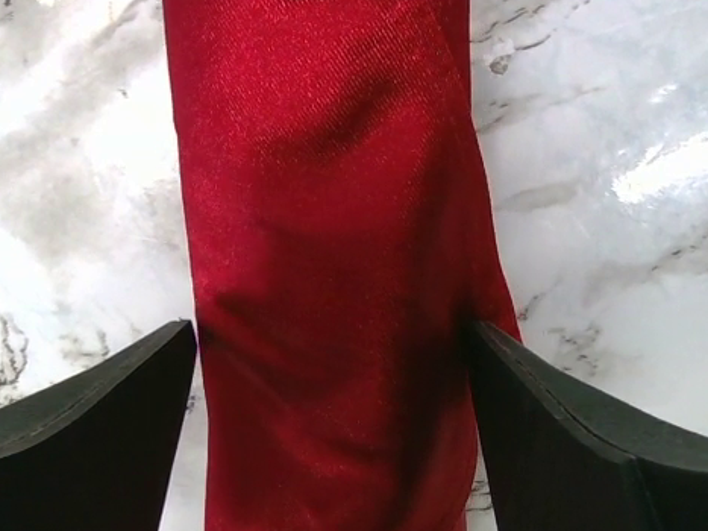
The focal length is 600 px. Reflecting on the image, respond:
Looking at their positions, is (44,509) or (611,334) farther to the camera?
(611,334)

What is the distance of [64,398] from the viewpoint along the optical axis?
0.315ft

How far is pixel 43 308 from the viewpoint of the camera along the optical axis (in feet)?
0.565

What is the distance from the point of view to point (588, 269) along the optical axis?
0.142 meters

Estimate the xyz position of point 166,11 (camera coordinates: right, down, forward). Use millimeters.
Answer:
(-41, -55, 128)

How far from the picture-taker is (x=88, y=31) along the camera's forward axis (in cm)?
14.4

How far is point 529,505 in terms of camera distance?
10.1 centimetres

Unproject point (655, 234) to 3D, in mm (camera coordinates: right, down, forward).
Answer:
(70, -7, 137)

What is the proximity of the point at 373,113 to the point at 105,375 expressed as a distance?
0.071 meters

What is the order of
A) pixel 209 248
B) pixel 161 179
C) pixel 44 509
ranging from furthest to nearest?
pixel 161 179, pixel 209 248, pixel 44 509

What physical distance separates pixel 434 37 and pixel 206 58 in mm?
46

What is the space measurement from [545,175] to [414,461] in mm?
71

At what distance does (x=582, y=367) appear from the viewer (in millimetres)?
150

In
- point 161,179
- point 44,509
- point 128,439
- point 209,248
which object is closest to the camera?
point 44,509

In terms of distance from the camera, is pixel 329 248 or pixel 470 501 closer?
pixel 329 248

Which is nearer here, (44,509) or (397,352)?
(44,509)

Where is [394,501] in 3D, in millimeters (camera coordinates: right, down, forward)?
(9, 52, 132)

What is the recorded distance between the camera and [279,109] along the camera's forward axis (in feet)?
0.387

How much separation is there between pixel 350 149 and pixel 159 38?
60mm

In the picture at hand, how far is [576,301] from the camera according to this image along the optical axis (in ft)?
0.476

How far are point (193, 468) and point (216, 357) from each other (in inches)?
2.52

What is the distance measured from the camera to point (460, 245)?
0.126 m

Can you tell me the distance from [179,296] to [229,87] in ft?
0.216
